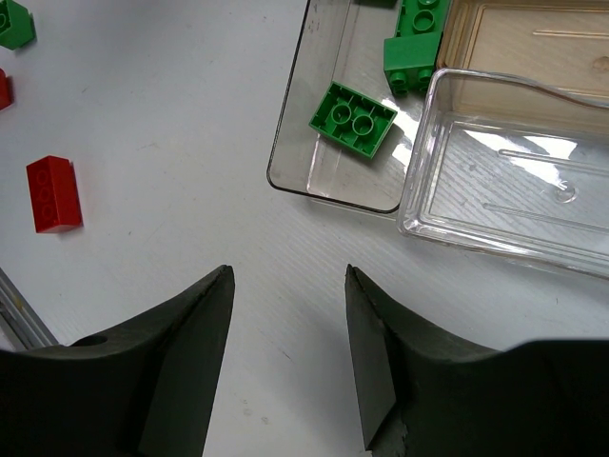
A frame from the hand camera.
(1) Which side of the green lego near [349, 118], right or left as the camera sees it, would you poke so that it slides farther from the red lego near [51, 178]? Format: JSON
Solution: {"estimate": "left"}
(2) To make the red lego near [51, 178]'s bounding box enclose the green lego near [349, 118] as well, do you extend it on the left or right side? Format: JSON
Solution: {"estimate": "right"}
